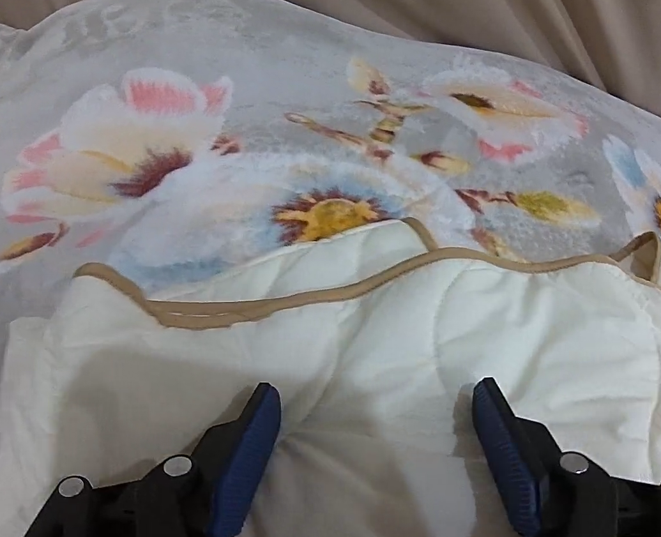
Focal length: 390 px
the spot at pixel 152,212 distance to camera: 8.3 inches
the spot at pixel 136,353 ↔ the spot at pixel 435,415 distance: 4.3 inches
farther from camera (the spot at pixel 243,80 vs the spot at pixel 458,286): the spot at pixel 243,80
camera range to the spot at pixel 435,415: 4.4 inches
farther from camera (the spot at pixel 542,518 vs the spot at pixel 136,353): the spot at pixel 136,353
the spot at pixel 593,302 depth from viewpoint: 5.5 inches
